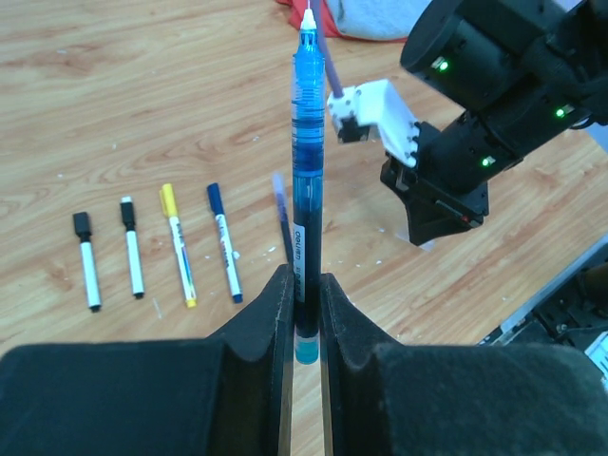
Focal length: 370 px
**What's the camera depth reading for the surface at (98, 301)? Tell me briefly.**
34.7 cm, roughly.

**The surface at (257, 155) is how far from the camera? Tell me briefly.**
About 46.2 cm.

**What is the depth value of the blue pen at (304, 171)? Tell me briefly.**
11.3 cm, roughly.

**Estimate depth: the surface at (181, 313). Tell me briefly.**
36.6 cm from the camera.

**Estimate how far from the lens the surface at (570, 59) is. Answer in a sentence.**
It's roughly 20.9 cm from the lens.

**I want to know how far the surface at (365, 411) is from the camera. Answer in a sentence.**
It's about 4.7 cm away.

